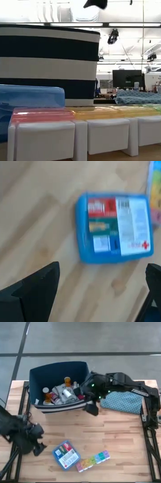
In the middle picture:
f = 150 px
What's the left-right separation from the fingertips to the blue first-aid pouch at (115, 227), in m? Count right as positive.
0.043

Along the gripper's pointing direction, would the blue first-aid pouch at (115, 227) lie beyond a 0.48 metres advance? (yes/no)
No

